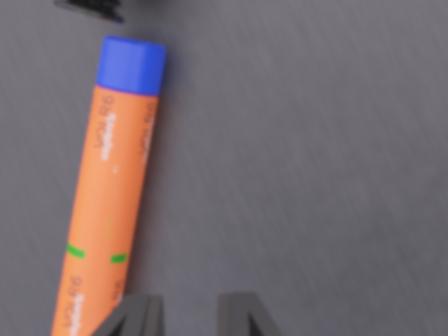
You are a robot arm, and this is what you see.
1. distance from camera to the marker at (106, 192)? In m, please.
The camera is 0.220 m from the marker at (106, 192).
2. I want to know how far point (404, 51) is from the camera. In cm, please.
Maybe 21.8 cm.
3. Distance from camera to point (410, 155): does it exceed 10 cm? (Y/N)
Y.
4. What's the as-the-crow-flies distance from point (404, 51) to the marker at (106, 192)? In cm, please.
Approximately 9.2 cm.
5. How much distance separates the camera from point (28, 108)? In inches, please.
I'd estimate 9.4 in.
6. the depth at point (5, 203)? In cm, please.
That's 24.4 cm.
